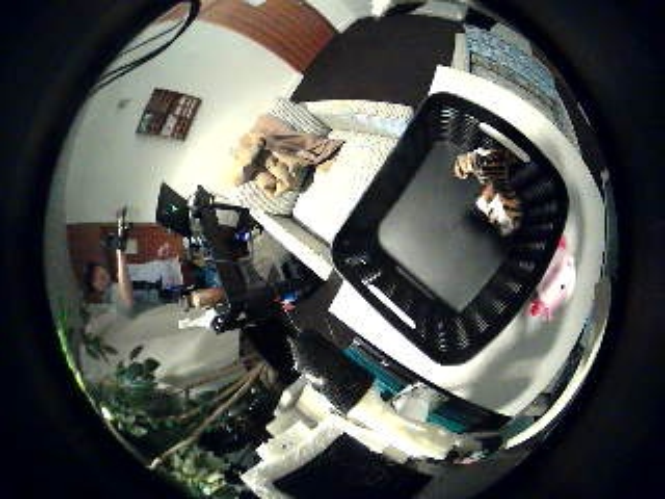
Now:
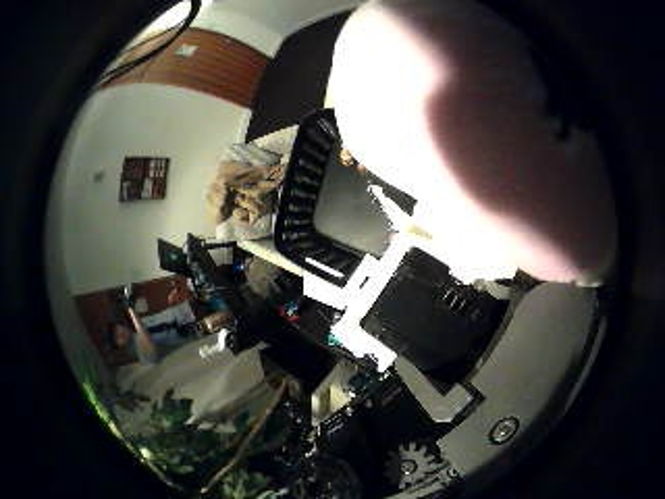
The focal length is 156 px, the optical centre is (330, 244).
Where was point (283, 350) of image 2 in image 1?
[266, 330]
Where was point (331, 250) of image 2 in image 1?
[391, 274]
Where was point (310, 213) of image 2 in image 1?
[380, 216]
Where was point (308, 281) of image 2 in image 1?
[341, 298]
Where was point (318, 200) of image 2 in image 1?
[396, 202]
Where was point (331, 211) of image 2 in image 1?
[406, 222]
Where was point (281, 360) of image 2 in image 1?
[261, 343]
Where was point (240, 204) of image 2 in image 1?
[269, 169]
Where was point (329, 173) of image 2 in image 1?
[419, 174]
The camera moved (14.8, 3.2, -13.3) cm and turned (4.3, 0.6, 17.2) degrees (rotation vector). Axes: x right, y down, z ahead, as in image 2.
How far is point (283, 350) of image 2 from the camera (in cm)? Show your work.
Match in image 1: (266, 330)
Lens distortion: too large to triangulate
Depth ~ 139.5 cm
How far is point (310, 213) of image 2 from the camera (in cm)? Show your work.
Match in image 1: (380, 216)
Lens distortion: small
Corrected for the turn = (380, 216) rotated by (-4.3, -0.6, -17.2) degrees = (369, 215)
Disparity in x = 369 - 310 = 59 px
Pixels from centre = 369 - 330 = 39 px
Depth = (focal length * move right - pixels from centre * move ahead) / disparity = (156 * 14.8 - 39 * (-13.3)) / 59 = (2308.8 - (-518.7)) / 59 = 2827.5 / 59 = 47.9 cm
